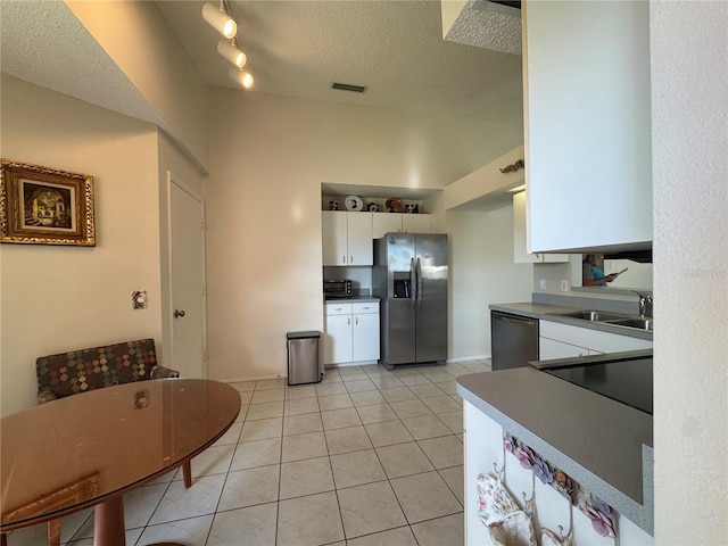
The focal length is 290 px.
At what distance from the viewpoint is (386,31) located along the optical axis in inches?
100

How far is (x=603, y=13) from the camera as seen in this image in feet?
2.07

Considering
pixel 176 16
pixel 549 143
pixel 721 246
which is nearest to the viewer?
pixel 721 246

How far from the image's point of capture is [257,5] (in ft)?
7.48

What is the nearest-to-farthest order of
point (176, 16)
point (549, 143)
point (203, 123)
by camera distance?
point (549, 143) < point (176, 16) < point (203, 123)

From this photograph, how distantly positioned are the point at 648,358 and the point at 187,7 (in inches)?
144

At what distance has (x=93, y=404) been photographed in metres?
1.34

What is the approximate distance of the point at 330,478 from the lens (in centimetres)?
184

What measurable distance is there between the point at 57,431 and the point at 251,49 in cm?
318

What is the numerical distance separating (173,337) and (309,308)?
1534 millimetres

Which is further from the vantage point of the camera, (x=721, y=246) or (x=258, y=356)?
(x=258, y=356)

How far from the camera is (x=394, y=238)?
12.2 ft

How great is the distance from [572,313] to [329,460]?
7.65 ft

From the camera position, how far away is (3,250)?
1.63m

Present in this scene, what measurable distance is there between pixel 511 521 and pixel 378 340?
3.14 metres

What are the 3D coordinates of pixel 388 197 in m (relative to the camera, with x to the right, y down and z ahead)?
(0.37, -1.15, 4.42)

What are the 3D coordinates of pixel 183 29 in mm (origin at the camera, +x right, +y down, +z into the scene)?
(-1517, -2053, 2453)

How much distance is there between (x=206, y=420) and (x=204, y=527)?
0.78 meters

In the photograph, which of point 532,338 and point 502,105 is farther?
point 502,105

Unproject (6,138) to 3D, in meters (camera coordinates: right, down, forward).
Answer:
(-2.01, -0.76, 1.64)

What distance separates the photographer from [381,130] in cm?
383

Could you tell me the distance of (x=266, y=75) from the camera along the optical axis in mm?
3129

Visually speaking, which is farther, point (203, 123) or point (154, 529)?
point (203, 123)
